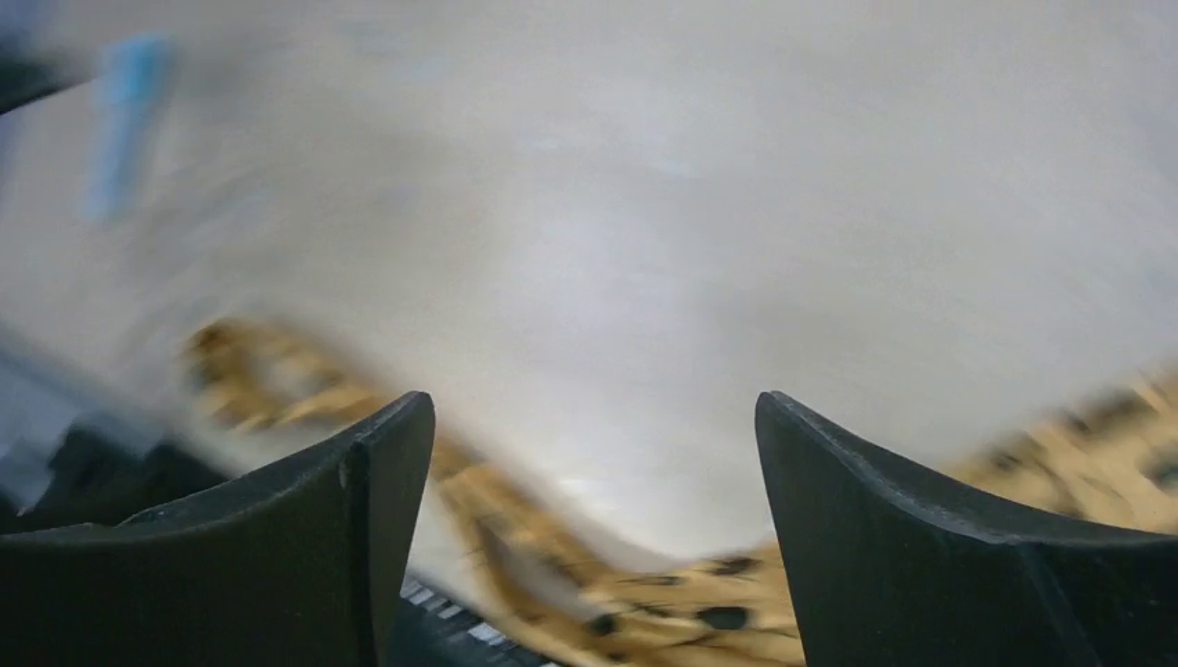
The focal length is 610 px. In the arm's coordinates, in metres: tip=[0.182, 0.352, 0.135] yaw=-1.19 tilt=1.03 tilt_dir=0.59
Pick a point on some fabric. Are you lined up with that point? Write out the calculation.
Fabric: pixel (1089, 466)
Where the gripper would land if it went straight down: (695, 404)
Gap right in the image ~ 0.144 m
Gap up in the image ~ -0.023 m
Image right, in the arm's axes = (cos(yaw), sin(yaw)) = (cos(-1.19), sin(-1.19)) = (0.372, -0.928)
Image up, in the arm's axes = (-sin(yaw), cos(yaw)) = (0.928, 0.372)
Move = gap right * image right + gap up * image up = 0.144 * (0.372, -0.928) + (-0.023) * (0.928, 0.372) = (0.032, -0.142) m
Goal = tip + move = (0.182, 0.352) + (0.032, -0.142) = (0.214, 0.210) m
Length of the move = sqrt(0.032**2 + (-0.142)**2) = 0.146 m
Lined up (within 0.02 m)? 0.146 >= 0.02, so no
